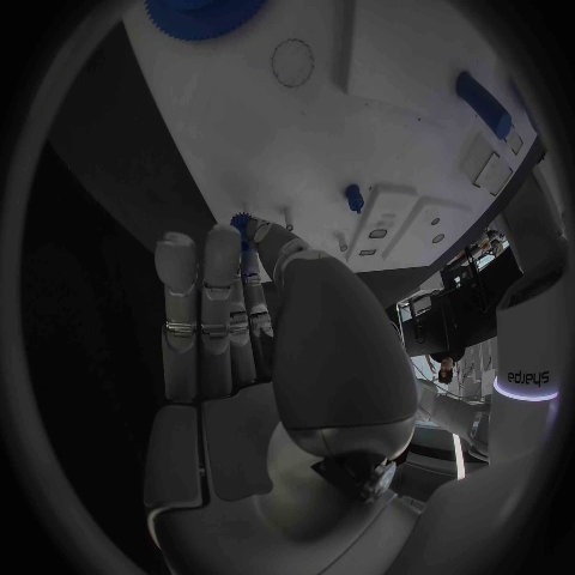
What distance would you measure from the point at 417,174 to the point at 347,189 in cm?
7.5

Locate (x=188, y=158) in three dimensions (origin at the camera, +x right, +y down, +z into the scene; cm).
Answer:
(-7.3, -7.8, 9.4)

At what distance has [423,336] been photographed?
1191mm

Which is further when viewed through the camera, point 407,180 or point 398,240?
point 398,240

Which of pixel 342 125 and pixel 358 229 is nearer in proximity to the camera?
pixel 342 125

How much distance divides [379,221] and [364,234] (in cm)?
2.3

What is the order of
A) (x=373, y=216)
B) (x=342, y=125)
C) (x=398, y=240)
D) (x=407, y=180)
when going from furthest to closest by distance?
1. (x=398, y=240)
2. (x=373, y=216)
3. (x=407, y=180)
4. (x=342, y=125)

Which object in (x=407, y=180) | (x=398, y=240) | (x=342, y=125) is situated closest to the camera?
(x=342, y=125)

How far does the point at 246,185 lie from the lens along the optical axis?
0.401 feet

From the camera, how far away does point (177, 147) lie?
0.278 ft

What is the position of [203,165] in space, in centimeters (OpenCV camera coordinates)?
(-6.3, -7.6, 10.1)

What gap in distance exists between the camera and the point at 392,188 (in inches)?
4.89

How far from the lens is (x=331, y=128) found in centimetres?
8.7

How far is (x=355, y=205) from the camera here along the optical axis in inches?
5.03

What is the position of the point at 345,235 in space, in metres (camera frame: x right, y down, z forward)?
(0.077, -0.052, 0.189)

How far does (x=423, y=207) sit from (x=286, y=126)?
163 mm

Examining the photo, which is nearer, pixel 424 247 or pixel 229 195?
pixel 229 195

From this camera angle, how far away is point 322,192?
135 millimetres

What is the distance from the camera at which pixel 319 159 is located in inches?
4.25

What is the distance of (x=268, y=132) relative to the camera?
89 millimetres

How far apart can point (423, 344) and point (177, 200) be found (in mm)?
1861

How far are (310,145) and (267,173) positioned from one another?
0.04 m

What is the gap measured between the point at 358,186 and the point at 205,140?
131 millimetres
